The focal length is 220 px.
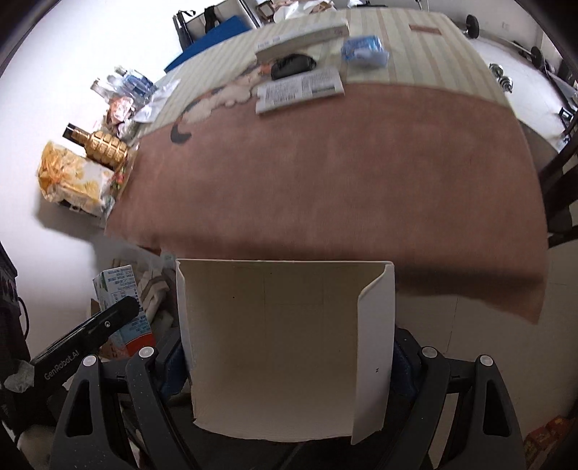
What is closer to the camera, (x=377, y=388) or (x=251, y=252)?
(x=377, y=388)

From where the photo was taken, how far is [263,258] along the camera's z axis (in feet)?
0.956

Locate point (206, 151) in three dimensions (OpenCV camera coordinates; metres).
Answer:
(-0.146, -0.172, 0.359)

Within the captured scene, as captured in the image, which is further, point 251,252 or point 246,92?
point 246,92

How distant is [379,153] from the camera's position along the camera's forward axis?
0.791ft

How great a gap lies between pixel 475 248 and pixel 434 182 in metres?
0.090

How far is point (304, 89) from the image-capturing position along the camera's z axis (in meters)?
0.299

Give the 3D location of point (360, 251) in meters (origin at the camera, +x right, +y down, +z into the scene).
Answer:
(0.079, 0.006, 0.233)

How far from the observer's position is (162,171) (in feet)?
1.340

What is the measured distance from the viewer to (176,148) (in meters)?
0.405

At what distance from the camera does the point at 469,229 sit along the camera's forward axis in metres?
0.186

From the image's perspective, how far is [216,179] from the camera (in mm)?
332

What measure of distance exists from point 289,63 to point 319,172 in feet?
0.873

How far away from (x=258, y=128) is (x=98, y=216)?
1.968 feet

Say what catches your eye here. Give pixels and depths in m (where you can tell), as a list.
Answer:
- black pouch (292, 64): 0.318 m
- blue packet (365, 51)
- gold bottle (104, 148)
- open white cardboard box (285, 347)

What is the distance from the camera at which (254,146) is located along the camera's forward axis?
0.316 m

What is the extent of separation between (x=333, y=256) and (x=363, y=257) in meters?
0.033
